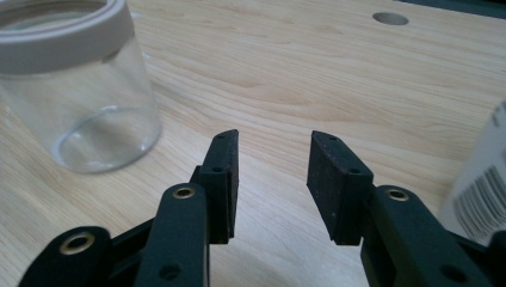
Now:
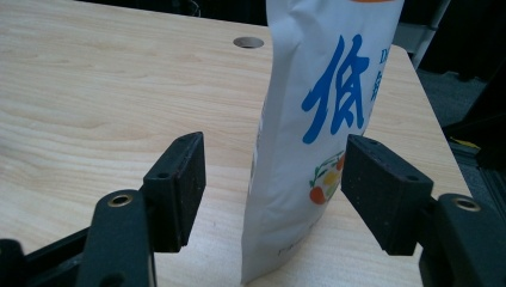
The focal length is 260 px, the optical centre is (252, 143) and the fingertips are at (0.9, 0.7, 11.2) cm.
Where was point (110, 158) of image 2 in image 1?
[273, 119]
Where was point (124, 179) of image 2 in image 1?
[293, 143]
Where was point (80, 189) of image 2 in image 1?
[251, 144]
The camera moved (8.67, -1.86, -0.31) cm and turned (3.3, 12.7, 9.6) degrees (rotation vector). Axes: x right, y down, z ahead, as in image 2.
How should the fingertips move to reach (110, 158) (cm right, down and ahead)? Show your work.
In image 1: (273, 119)
Lens distortion: small
Without the rotation = (273, 119) rotated by (-3.3, -12.7, -9.6) degrees = (212, 136)
Parallax in x = 212 - 110 = 102 px
Pixels from centre = 212 - 252 = -40 px
Depth = (focal length * move right - pixels from centre * move ahead) / parallax = (260 * 8.67 - (-40) * (-0.31)) / 102 = (2254.2 - 12.4) / 102 = 2241.8 / 102 = 22.0 cm
Right of the camera = (x - centre x) * depth / focal length = (110 - 252) * 22.0 / 260 = -12.0 cm
Down from the camera = (y - centre y) * depth / focal length = (158 - 143) * 22.0 / 260 = 1.3 cm
From the fingertips = (right, down, depth) - fingertips = (-12.0, 1.3, 22.0) - (0.9, 0.7, 11.2) = (-12.9, 0.6, 10.8) cm
Between the fingers? no
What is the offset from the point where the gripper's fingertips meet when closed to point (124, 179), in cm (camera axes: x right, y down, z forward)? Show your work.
In image 1: (293, 143)
Lens distortion: small
Without the rotation = (293, 143) rotated by (-3.3, -12.7, -9.6) degrees = (236, 156)
Parallax in x = 236 - 124 = 112 px
Pixels from centre = 236 - 252 = -16 px
Depth = (focal length * move right - pixels from centre * move ahead) / parallax = (260 * 8.67 - (-16) * (-0.31)) / 112 = (2254.2 - 4.96) / 112 = 2249.24 / 112 = 20.1 cm
Right of the camera = (x - centre x) * depth / focal length = (124 - 252) * 20.1 / 260 = -9.9 cm
Down from the camera = (y - centre y) * depth / focal length = (179 - 143) * 20.1 / 260 = 2.8 cm
From the fingertips = (right, down, depth) - fingertips = (-9.9, 2.8, 20.1) - (0.9, 0.7, 11.2) = (-10.8, 2.1, 8.9) cm
Between the fingers? no
